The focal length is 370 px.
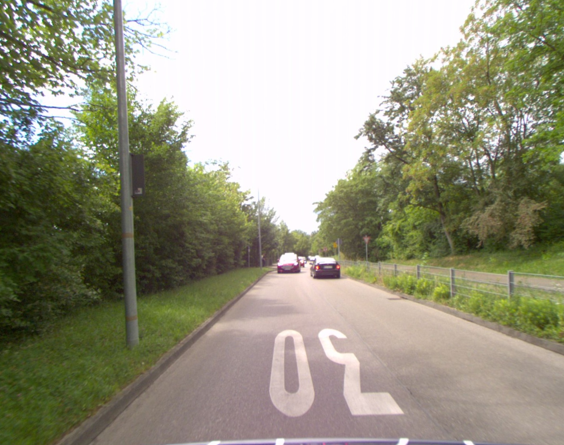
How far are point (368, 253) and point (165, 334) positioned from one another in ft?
125

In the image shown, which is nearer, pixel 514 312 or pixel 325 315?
pixel 514 312

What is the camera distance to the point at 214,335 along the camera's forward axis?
763 centimetres

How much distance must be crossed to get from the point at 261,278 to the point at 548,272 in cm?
1500

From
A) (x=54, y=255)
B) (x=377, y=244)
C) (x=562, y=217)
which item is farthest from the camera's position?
(x=377, y=244)

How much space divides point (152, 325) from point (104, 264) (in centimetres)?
325

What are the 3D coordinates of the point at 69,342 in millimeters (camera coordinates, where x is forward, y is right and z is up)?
(5599, -3351, -1902)

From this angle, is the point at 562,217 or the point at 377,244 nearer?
the point at 562,217

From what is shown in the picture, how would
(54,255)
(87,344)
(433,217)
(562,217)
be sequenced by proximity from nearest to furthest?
(87,344), (54,255), (562,217), (433,217)

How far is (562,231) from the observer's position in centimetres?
2002

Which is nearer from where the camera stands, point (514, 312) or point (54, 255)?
point (54, 255)

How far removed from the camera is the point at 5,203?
458 centimetres

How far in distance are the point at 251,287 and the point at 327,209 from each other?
1195 inches

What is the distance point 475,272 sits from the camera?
20506 mm

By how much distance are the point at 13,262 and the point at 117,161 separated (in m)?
1.90

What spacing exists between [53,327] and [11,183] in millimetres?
3818

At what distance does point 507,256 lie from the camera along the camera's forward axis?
21.4 metres

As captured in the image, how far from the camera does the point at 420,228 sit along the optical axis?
1236 inches

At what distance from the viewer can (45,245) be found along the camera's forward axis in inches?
205

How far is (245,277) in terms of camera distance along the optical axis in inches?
830

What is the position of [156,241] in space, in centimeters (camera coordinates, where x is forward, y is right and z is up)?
(1242, -427, -70)

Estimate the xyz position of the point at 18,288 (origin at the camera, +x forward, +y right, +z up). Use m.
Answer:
(4.71, -3.45, -0.87)

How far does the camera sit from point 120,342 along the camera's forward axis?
6.11 meters
